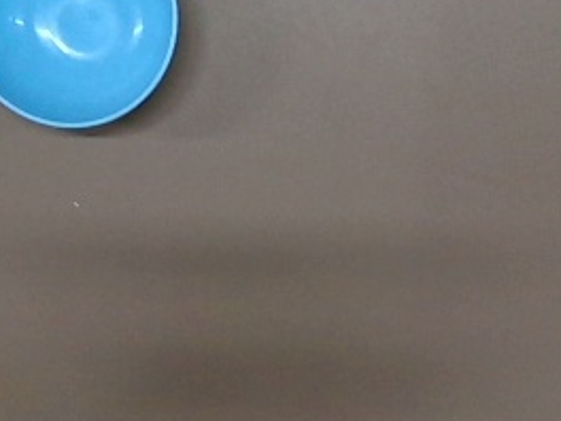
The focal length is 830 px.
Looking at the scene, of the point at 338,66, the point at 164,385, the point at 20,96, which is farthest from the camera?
the point at 164,385

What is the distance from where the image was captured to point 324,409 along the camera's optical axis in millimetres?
595

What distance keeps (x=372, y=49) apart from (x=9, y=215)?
0.274 metres

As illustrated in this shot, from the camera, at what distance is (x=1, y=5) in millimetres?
519

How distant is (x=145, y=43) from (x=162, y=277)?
161mm

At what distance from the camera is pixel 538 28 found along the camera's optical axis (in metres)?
0.548

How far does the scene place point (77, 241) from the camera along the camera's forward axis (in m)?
0.576

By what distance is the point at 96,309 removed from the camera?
1.918ft

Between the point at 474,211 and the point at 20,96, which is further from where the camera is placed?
the point at 474,211

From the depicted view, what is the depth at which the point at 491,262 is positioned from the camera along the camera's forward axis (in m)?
0.576

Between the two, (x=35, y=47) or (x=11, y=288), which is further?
(x=11, y=288)

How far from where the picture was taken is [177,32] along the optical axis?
1.809 ft

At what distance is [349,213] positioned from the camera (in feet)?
1.872

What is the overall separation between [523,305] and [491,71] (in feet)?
0.542

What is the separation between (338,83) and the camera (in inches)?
21.89

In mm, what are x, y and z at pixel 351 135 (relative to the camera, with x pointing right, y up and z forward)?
(48, 51, 562)

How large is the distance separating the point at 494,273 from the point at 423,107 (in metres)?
0.127

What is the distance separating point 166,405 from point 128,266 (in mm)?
106

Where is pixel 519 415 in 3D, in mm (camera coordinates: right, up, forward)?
(175, -151, 594)

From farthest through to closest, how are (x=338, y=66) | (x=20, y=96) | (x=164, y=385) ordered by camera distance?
(x=164, y=385) → (x=338, y=66) → (x=20, y=96)

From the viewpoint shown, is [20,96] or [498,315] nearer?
[20,96]

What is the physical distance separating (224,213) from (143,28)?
134 millimetres

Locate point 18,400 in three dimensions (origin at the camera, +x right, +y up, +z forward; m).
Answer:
(-0.192, -0.140, 0.597)
